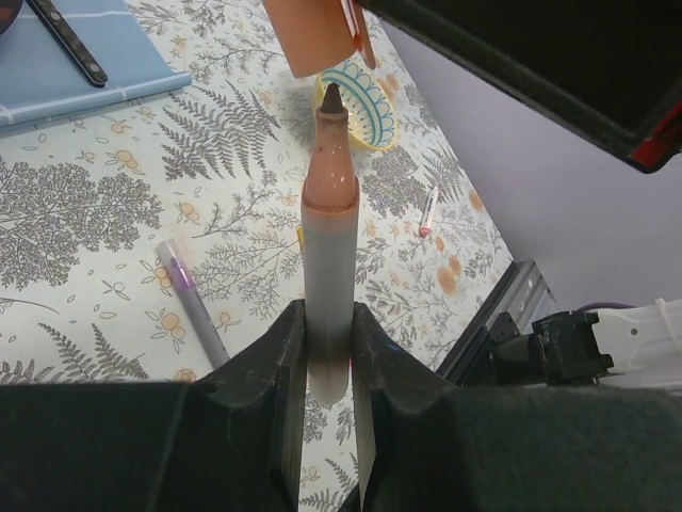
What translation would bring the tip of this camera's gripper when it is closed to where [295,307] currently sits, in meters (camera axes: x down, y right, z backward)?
(-0.003, -0.010, 0.016)

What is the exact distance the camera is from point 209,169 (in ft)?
1.201

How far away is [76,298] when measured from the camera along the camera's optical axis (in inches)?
10.31

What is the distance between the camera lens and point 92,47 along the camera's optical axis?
0.329 m

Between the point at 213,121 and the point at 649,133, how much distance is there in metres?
0.374

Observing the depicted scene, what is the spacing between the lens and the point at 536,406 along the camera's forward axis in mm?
33

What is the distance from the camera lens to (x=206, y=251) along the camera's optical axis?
13.19 inches

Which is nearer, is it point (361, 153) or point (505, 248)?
point (361, 153)

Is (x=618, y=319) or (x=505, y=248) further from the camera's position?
(x=505, y=248)

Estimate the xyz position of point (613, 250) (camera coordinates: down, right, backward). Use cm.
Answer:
(-1.6, 46.5, -68.5)

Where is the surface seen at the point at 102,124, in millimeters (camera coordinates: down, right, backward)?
(-103, -175, -315)

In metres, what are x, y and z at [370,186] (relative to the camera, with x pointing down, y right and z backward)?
(-0.091, 0.047, -0.518)

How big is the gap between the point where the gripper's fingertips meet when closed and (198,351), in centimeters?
18.7

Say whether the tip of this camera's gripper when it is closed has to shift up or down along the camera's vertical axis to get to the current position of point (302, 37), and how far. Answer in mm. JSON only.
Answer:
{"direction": "up", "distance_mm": 60}

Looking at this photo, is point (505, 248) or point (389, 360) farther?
point (505, 248)

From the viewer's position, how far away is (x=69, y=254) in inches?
10.56

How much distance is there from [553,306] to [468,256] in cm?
27.3

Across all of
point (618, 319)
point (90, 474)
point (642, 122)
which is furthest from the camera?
point (618, 319)

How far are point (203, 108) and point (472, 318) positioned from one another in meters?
0.423

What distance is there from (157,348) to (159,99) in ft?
0.697

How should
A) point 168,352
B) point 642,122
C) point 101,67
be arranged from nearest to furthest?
point 642,122, point 168,352, point 101,67

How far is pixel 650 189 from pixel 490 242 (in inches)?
9.49

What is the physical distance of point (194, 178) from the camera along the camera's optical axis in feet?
1.156

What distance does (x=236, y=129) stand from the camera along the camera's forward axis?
404 mm

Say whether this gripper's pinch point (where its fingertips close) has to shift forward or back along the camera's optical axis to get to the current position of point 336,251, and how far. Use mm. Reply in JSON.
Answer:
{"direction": "back", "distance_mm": 44}

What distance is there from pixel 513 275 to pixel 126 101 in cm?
63.0

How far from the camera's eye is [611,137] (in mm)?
73
